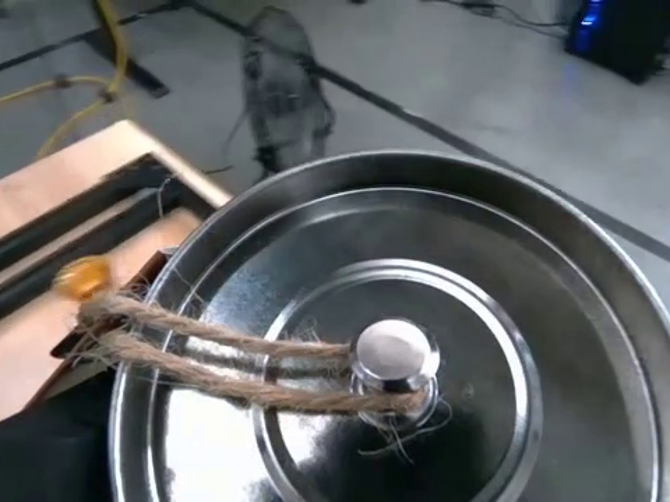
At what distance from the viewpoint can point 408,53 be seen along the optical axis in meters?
2.307

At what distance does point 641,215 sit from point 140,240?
5.753 ft

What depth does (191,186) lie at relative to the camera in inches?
19.53

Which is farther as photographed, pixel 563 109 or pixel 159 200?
pixel 563 109

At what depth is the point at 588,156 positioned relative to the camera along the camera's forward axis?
180.8 centimetres

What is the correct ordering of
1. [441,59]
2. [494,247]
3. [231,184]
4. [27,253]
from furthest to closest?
[441,59] > [231,184] > [27,253] > [494,247]

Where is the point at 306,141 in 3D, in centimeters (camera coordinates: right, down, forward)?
(-10.1, -39.3, 162.7)

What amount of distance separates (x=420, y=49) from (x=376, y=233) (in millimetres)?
2490

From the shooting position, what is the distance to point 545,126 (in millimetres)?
1936

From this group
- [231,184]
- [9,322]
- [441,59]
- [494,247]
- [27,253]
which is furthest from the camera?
[441,59]

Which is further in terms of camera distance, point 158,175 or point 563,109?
point 563,109

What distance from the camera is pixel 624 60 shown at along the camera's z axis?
2.129 metres

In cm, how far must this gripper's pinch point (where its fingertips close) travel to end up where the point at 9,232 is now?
50.0

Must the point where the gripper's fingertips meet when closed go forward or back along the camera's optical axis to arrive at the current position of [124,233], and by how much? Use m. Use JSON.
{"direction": "forward", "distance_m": 0.356}

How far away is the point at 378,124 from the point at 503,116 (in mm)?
559

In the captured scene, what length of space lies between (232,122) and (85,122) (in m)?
0.634

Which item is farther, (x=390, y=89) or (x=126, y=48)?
(x=126, y=48)

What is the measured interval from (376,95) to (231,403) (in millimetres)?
2132

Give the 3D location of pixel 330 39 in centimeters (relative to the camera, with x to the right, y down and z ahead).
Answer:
(-2.4, -112.1, 239.2)

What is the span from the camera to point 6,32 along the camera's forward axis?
2.480m

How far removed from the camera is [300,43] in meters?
1.548

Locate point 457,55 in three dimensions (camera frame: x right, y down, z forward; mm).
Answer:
(627, -1005, 2294)

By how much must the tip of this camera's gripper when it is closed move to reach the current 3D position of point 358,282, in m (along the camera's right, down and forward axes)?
(-0.008, -0.012, -0.010)

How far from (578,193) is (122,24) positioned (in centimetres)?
248.5

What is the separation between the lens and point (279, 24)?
4.756 feet

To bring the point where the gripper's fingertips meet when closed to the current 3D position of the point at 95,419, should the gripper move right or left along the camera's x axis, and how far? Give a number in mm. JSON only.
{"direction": "left", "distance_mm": 45}

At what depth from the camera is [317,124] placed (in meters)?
1.682
